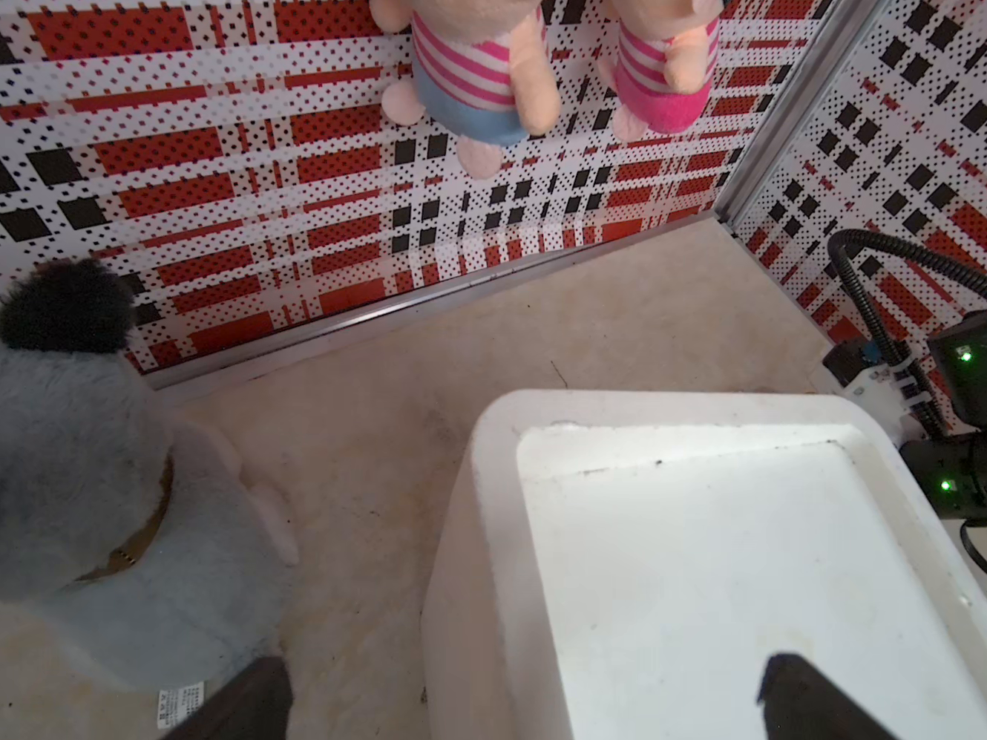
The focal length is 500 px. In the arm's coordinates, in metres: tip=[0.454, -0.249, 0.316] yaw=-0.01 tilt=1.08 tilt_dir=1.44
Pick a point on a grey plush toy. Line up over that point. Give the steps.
Grey plush toy: at (5, 473)
Spot straight below the gripper: (502, 695)
Gap right in the image: about -0.173 m
Gap up in the image: about 0.071 m
Image right, in the arm's axes = (cos(yaw), sin(yaw)) = (cos(-0.01), sin(-0.01)) = (1.000, -0.010)
Image up, in the arm's axes = (-sin(yaw), cos(yaw)) = (0.010, 1.000)
Move = gap right * image right + gap up * image up = -0.173 * (1.000, -0.010) + 0.071 * (0.010, 1.000) = (-0.172, 0.073) m
Goal = tip + move = (0.454, -0.249) + (-0.172, 0.073) = (0.282, -0.176) m
Length of the move = sqrt((-0.172)^2 + 0.073^2) = 0.187 m
Lined up before moving (within 0.02 m)? 0.187 >= 0.02, so no
